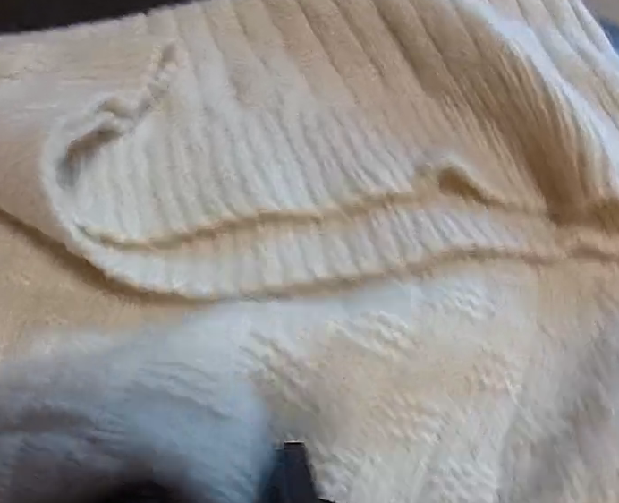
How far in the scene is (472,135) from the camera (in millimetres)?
211

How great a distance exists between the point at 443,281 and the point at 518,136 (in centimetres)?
7.2

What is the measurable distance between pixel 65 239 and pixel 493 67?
6.93 inches

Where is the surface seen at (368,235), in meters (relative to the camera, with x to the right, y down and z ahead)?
(0.020, -0.005, 0.183)

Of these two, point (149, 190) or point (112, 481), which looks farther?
point (149, 190)

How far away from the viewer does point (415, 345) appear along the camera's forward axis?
15.2cm

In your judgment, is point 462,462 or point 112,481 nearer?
point 112,481

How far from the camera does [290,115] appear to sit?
0.222m

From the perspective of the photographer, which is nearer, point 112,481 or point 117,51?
point 112,481

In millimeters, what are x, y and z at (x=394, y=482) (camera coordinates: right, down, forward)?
(23, 56, 126)

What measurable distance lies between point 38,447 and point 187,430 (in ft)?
0.117

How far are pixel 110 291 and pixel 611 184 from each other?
17.3cm

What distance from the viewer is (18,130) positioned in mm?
194

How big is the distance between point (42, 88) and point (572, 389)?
0.242 m

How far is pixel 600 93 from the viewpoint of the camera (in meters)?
0.199

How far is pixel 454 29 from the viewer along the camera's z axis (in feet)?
0.728

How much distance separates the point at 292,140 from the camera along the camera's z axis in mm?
211

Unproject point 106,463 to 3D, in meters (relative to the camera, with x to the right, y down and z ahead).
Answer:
(-0.043, 0.045, 0.106)

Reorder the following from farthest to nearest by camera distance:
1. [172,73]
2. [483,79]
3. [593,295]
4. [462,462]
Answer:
[172,73] → [483,79] → [593,295] → [462,462]

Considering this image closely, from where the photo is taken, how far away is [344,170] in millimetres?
197

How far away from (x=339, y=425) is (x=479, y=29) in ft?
0.568

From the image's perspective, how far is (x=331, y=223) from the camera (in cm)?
18.7

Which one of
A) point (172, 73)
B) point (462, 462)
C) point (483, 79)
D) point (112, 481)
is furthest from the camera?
point (172, 73)
